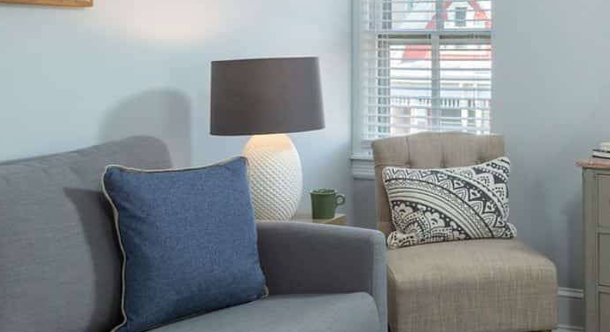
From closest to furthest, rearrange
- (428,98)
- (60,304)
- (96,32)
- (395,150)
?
(60,304) < (96,32) < (395,150) < (428,98)

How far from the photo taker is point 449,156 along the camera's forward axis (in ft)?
12.8

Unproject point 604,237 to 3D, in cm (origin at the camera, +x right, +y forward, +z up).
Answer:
(104, 336, -25)

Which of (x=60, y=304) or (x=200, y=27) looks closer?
(x=60, y=304)

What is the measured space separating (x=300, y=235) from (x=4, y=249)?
0.86m

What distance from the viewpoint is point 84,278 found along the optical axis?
8.35 ft

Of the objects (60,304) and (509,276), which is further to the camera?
(509,276)

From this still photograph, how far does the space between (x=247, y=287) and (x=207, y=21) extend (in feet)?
4.24

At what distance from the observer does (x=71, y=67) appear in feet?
10.2

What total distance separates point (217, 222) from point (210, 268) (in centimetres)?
13

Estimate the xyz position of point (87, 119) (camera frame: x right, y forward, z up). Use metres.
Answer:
(-0.67, 3.18, 0.15)

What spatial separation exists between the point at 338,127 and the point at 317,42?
0.42m

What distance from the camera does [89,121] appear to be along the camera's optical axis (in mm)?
3194

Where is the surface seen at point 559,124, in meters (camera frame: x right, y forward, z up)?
(1.05, 3.99, 0.17)

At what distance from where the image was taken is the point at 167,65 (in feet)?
11.5

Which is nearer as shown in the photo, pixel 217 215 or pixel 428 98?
pixel 217 215

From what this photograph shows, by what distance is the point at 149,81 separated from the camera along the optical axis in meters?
3.43

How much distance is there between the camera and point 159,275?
8.43 feet

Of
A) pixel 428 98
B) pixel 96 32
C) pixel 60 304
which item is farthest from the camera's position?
pixel 428 98

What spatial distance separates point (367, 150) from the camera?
15.4 ft

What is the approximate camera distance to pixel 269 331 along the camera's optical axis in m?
2.44

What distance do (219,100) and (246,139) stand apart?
0.59 meters

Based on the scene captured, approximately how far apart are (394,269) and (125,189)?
1120 mm
